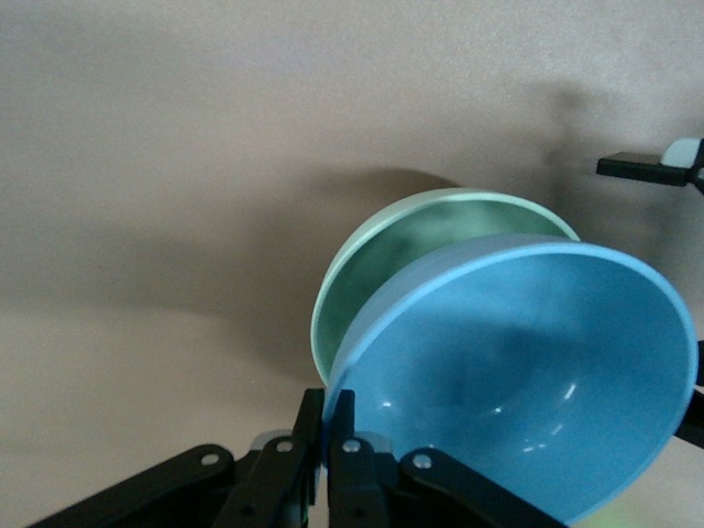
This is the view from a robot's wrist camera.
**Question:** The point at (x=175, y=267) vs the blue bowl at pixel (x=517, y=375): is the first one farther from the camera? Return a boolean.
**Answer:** True

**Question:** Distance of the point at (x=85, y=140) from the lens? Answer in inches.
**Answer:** 7.6 in.

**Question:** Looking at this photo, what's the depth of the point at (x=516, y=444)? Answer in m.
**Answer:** 0.188 m.

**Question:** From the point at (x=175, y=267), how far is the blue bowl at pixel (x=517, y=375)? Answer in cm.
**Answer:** 18.0 cm.

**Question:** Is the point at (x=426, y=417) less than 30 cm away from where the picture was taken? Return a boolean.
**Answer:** True

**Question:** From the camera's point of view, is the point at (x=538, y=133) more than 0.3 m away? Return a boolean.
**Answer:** False

